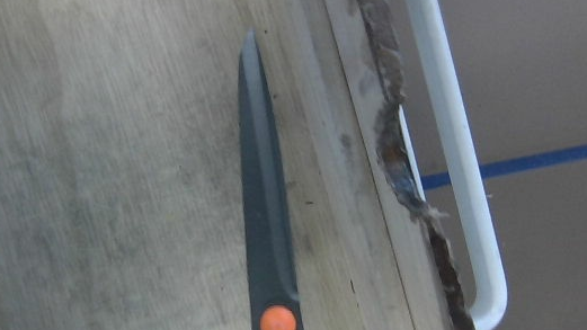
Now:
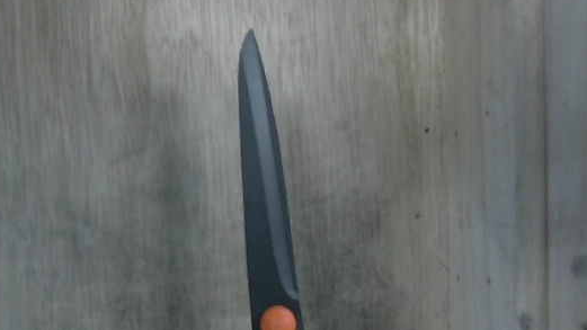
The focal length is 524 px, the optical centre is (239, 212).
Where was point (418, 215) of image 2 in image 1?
[275, 95]
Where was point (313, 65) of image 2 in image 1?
[169, 4]
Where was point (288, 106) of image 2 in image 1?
[158, 37]
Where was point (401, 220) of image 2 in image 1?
hidden
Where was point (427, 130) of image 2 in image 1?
[266, 31]
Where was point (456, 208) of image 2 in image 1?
[300, 82]
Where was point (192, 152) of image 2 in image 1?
[96, 87]
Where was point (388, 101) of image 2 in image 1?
[231, 17]
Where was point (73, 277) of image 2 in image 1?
[35, 195]
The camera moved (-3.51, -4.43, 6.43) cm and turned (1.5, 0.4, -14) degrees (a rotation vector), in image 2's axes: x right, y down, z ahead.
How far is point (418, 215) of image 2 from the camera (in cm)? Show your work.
Same point in image 1: (275, 95)
Lens distortion: small
Corrected for the turn = (275, 95) rotated by (-1.5, -0.4, 14) degrees = (297, 121)
Disparity in x = 297 - 418 = -121 px
Pixels from centre = 297 - 239 = 58 px
Depth = (focal length × move right - pixels from centre × move ahead) / disparity = (524 × (-3.51) - 58 × 6.43) / (-121) = (-1839.24 - 372.94) / (-121) = -2212.18 / (-121) = 18.3 cm
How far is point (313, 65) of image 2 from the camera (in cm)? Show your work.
Same point in image 1: (169, 4)
Lens distortion: small
Corrected for the turn = (169, 4) rotated by (-1.5, -0.4, 14) degrees = (216, 8)
Disparity in x = 216 - 313 = -97 px
Pixels from centre = 216 - 239 = -23 px
Depth = (focal length × move right - pixels from centre × move ahead) / disparity = (524 × (-3.51) - (-23) × 6.43) / (-97) = (-1839.24 - (-147.89)) / (-97) = -1691.35 / (-97) = 17.4 cm
